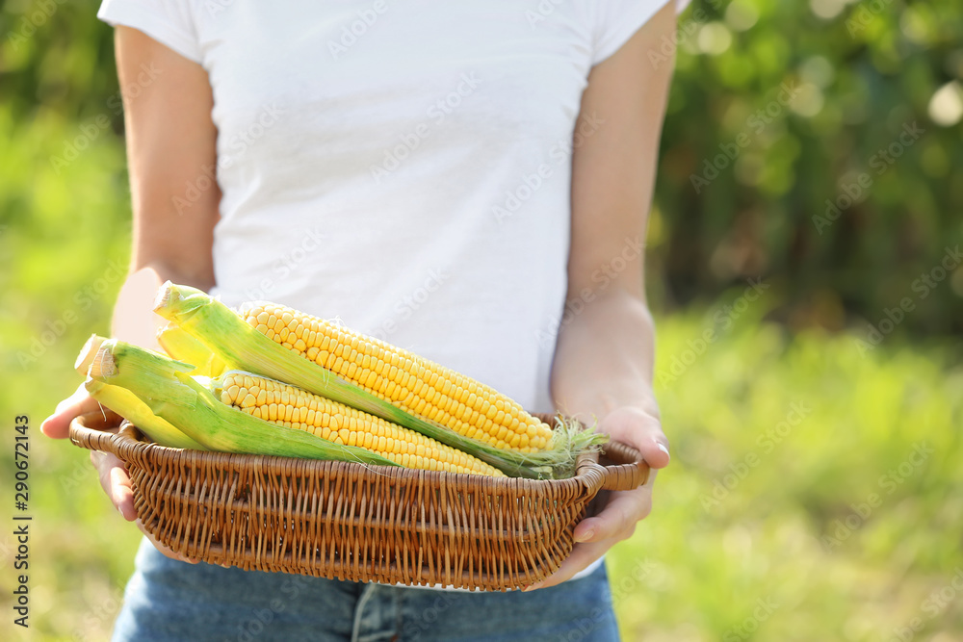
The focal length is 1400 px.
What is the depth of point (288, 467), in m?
0.898
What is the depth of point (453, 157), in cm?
103.1
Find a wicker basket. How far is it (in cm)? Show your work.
Position in the image: (359, 513)
Opposite edges: (70, 436), (638, 484)
Apparent span = √((638 − 70)² + (484 − 436)²) = 570 px
Physical span ≈ 37.0 cm
Depth = focal length × physical span ÷ apparent span = 1400 × 37.0 ÷ 570 = 90.9 cm
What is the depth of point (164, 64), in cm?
103.6
